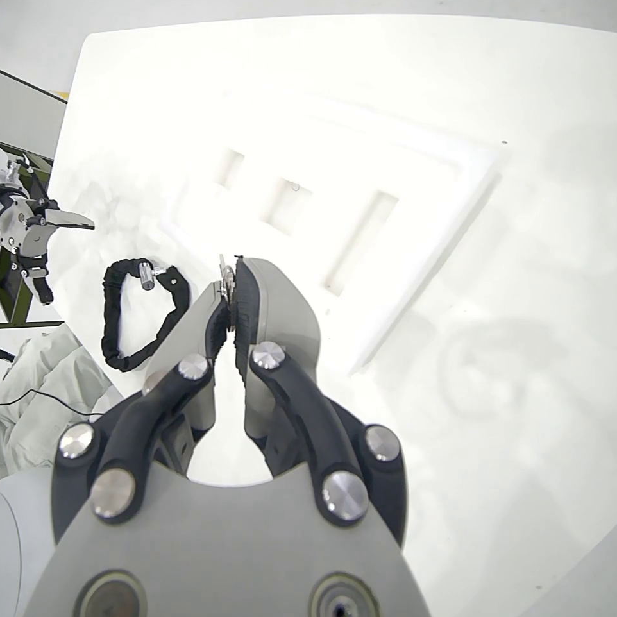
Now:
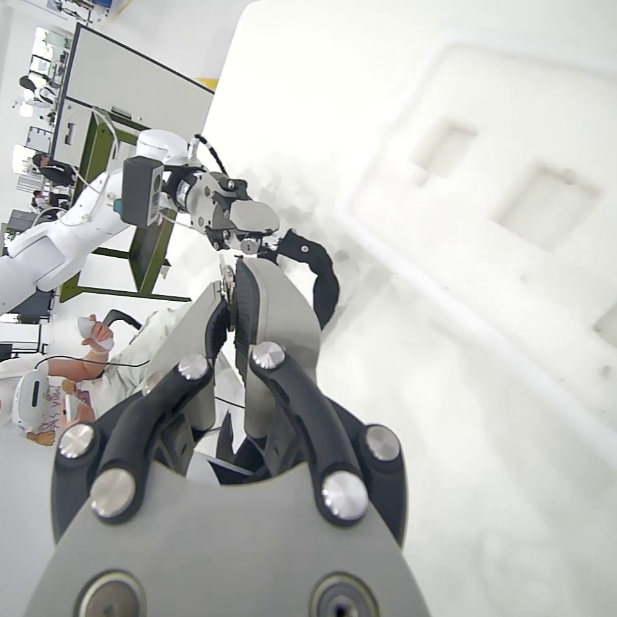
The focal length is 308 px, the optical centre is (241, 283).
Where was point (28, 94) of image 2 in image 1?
out of view
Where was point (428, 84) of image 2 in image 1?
[217, 120]
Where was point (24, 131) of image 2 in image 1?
out of view
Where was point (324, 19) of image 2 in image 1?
[152, 57]
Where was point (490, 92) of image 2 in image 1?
[253, 127]
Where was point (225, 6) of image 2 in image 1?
[86, 20]
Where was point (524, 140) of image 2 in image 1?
[274, 162]
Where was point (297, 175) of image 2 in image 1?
[142, 191]
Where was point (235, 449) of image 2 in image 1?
hidden
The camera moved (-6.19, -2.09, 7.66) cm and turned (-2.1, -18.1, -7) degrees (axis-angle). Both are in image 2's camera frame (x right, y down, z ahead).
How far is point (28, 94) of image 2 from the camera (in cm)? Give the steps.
In image 1: out of view, so can't triangulate
Depth by eye ≈ 505.9 cm
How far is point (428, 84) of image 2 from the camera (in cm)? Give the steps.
In image 1: (217, 120)
Lens distortion: too large to triangulate
Depth by eye ≈ 26.2 cm
